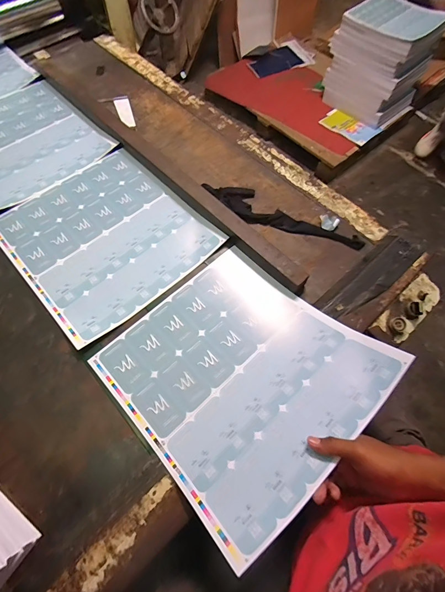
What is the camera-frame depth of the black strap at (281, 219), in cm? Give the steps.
Opposite edges: (218, 188), (358, 251)
Actual size parallel to the image plane ≈ 33.2 cm
Size in the image = √((358 − 218)² + (251 − 188)²) = 154 px
Focal length ≈ 310 px
Depth = focal length × actual size ÷ size in the image = 310 × 33.2 ÷ 154 = 66.8 cm
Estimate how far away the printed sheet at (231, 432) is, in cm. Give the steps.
Opposite edges: (413, 356), (225, 559)
Actual size parallel to the image plane ≈ 45.1 cm
Size in the image = √((413 − 225)² + (559 − 356)²) = 277 px
Depth = focal length × actual size ÷ size in the image = 310 × 45.1 ÷ 277 = 50.5 cm
